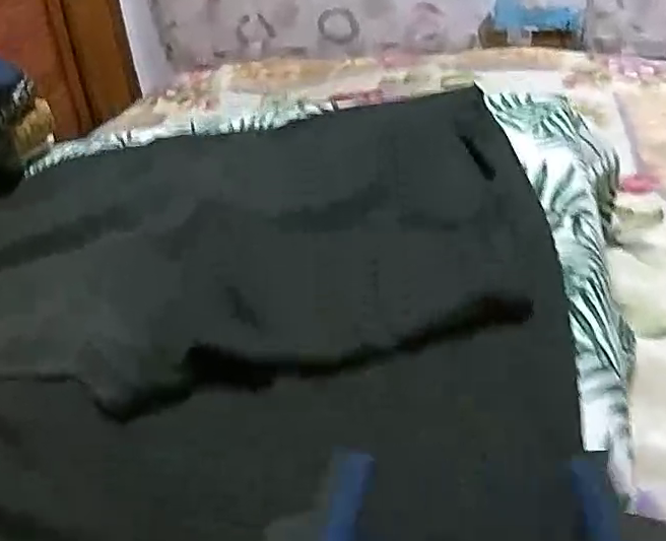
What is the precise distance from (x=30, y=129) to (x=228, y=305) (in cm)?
40.9

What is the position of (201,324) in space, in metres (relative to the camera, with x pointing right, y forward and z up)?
(-0.060, 0.287, -0.023)

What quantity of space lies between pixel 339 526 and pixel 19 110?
0.588 metres

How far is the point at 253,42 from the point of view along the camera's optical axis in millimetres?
2243

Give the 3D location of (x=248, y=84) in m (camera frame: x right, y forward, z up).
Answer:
(-0.216, 1.500, 0.446)

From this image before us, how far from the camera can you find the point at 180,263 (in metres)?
0.343

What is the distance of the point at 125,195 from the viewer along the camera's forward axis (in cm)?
44.3

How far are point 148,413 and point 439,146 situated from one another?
0.747ft

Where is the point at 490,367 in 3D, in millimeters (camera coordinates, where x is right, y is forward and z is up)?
(58, 230, -36)

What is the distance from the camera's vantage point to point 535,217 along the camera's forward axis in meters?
0.296

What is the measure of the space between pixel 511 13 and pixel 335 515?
2021 millimetres

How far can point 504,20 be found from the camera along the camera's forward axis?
1846 millimetres

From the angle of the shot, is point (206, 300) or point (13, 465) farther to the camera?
point (206, 300)

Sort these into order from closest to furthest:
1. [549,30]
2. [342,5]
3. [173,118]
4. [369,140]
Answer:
[369,140]
[173,118]
[549,30]
[342,5]

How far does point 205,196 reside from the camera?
0.402m

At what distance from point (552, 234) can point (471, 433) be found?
0.121 metres

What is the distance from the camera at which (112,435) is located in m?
0.248

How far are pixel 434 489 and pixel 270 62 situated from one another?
5.009ft

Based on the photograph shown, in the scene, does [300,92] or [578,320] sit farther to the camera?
[300,92]

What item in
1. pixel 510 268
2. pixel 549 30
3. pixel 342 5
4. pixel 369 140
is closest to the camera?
pixel 510 268

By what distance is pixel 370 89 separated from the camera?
4.412 feet

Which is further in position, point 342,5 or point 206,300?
point 342,5

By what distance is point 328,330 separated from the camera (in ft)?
0.857
